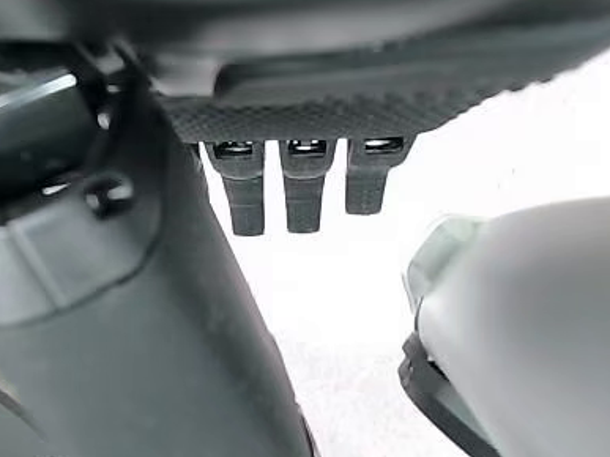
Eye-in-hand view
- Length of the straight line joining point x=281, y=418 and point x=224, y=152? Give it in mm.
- Around 71 millimetres.
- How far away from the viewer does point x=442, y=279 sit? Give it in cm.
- Roughly 14.3 centimetres.
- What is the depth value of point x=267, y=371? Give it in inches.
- Point x=267, y=371 sits about 2.7 inches away.
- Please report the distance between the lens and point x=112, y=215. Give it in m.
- Around 0.048 metres.
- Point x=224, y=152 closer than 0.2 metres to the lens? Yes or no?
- yes
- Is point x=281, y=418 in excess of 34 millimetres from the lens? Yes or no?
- yes
